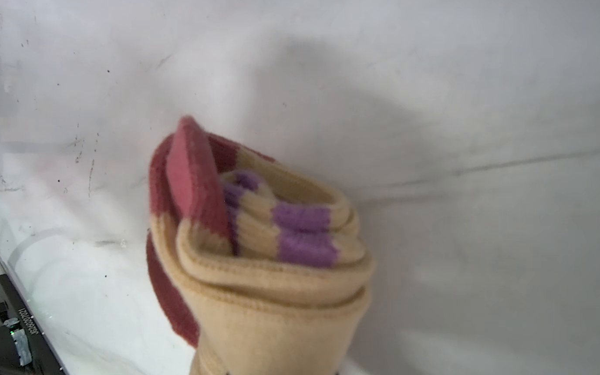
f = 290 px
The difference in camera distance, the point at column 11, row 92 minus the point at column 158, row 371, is 3.6 inches.
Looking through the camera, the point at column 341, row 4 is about 3.5 inches away.
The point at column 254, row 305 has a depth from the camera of 2.2 inches.
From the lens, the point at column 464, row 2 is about 2.9 inches away.
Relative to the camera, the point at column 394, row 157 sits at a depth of 3.4 inches.
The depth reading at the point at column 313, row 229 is 2.6 inches.
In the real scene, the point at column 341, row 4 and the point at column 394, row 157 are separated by 1.8 inches, point to point.
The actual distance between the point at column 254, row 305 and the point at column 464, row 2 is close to 3.2 inches.
